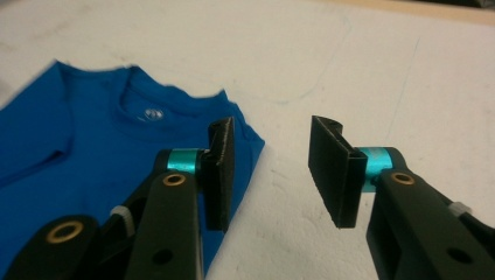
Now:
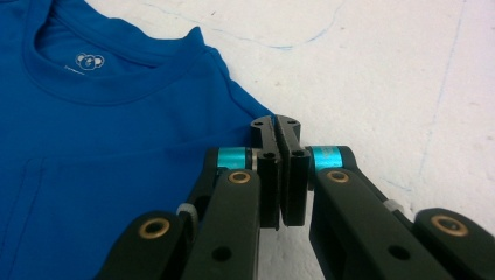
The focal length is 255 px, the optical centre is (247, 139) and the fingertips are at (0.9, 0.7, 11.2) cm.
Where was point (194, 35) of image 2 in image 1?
[221, 95]
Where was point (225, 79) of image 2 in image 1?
[241, 124]
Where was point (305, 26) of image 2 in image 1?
[297, 87]
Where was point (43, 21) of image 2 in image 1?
[123, 89]
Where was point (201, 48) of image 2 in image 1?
[225, 103]
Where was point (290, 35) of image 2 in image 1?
[287, 94]
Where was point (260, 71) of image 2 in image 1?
[266, 119]
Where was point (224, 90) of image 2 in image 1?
[241, 131]
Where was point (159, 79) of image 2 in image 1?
[199, 124]
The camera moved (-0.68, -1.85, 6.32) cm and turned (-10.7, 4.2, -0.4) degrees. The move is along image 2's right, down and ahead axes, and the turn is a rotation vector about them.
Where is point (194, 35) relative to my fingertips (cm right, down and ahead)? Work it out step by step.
In image 1: (221, 95)
Lens distortion: small
Corrected for the turn = (221, 95) rotated by (10.7, -4.2, 0.4) degrees = (201, 43)
Disparity in y = 43 - 35 = 8 px, too small to triangulate
Estimated depth ≈ 14.1 cm
Right of the camera = (x - centre x) × depth / focal length = (194 - 247) × 14.1 / 255 = -2.9 cm
Down from the camera = (y - centre y) × depth / focal length = (35 - 139) × 14.1 / 255 = -5.8 cm
Offset = (right, down, depth) - fingertips = (-2.9, -5.8, 14.1) - (0.9, 0.7, 11.2) = (-3.8, -6.5, 2.9) cm
Would the fingertips close on that exact spot? no
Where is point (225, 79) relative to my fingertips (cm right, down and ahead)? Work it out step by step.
In image 1: (241, 124)
Lens distortion: small
Corrected for the turn = (241, 124) rotated by (10.7, -4.2, 0.4) degrees = (222, 75)
Disparity in y = 75 - 79 = -4 px, too small to triangulate
Estimated depth ≈ 13.5 cm
Right of the camera = (x - centre x) × depth / focal length = (225 - 247) × 13.5 / 255 = -1.2 cm
Down from the camera = (y - centre y) × depth / focal length = (79 - 139) × 13.5 / 255 = -3.2 cm
Offset = (right, down, depth) - fingertips = (-1.2, -3.2, 13.5) - (0.9, 0.7, 11.2) = (-2.1, -3.9, 2.3) cm
Would the fingertips close on that exact spot? no
